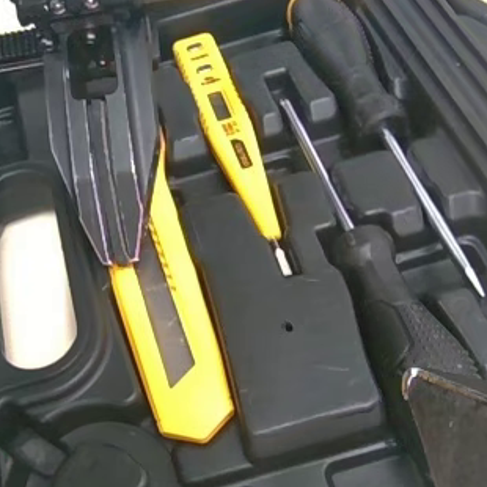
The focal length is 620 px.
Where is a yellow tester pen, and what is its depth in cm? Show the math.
Location: (225, 121)
Endpoints: (218, 164), (258, 148)
Size in the image = sqrt((258 - 218)^2 + (164 - 148)^2) = 43 px
Real size: about 1.5 cm
Distance from the camera = focal length * real size / size in the image = 620 * 1.5 / 43 = 21.6 cm
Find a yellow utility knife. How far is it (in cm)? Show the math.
Location: (159, 294)
Endpoints: (118, 308), (200, 286)
Size in the image = sqrt((200 - 118)^2 + (308 - 286)^2) = 85 px
Real size: about 2.7 cm
Distance from the camera = focal length * real size / size in the image = 620 * 2.7 / 85 = 19.7 cm
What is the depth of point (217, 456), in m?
0.177
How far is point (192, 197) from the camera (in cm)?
22.8
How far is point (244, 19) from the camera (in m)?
0.260
